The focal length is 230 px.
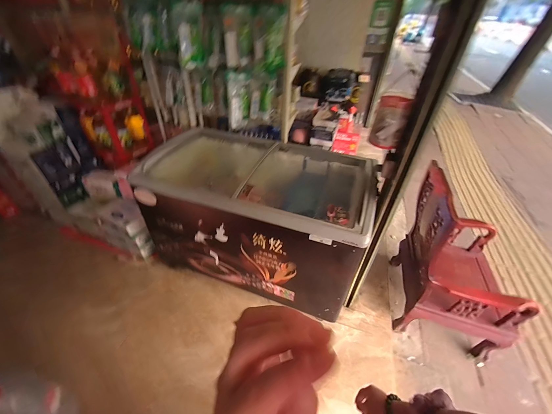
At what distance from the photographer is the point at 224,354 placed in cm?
129.3

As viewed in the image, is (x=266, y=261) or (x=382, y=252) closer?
(x=266, y=261)

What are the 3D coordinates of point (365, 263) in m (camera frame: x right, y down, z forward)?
(0.467, 0.293, 1.223)

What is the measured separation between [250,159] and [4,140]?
5.282ft

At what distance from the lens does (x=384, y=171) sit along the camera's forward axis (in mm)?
1012

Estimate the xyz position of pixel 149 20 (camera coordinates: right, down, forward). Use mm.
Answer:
(-757, -1118, 1402)

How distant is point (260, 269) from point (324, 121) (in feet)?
4.57

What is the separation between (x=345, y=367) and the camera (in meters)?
1.27

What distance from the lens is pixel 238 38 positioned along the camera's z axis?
123.6 centimetres

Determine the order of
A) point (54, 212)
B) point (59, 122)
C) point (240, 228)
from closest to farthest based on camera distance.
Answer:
point (240, 228), point (59, 122), point (54, 212)

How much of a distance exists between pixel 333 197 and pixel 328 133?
829 millimetres

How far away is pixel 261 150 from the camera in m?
1.55

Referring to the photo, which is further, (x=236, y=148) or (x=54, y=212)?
(x=54, y=212)

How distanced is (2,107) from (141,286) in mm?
1477

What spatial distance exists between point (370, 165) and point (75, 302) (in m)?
2.00

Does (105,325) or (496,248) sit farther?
(496,248)

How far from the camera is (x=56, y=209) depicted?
5.872 feet

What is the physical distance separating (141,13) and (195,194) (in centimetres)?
118.6

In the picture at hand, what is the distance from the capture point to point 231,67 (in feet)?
4.43

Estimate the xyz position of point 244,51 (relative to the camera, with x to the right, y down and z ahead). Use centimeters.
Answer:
(-17.2, -85.2, 127.9)

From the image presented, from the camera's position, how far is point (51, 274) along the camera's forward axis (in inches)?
64.53

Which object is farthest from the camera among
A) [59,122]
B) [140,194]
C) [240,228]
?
[59,122]

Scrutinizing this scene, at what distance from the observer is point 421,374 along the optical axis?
1.26m
